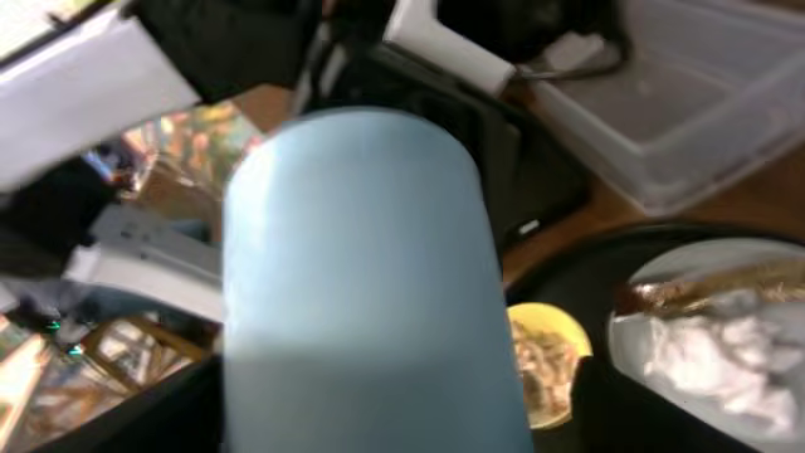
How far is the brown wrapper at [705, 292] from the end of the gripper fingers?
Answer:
Distance is 371 millimeters.
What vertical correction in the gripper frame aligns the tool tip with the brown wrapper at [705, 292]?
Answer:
Go 128 millimeters down.
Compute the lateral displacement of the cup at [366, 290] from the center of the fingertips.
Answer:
About 6 millimeters left.
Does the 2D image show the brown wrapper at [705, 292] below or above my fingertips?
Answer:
The brown wrapper at [705, 292] appears above the fingertips in the 2D image.
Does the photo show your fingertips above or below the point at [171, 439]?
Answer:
In the photo, the fingertips are above the point at [171, 439].
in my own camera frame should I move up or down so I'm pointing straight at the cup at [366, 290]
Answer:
That's a move up.
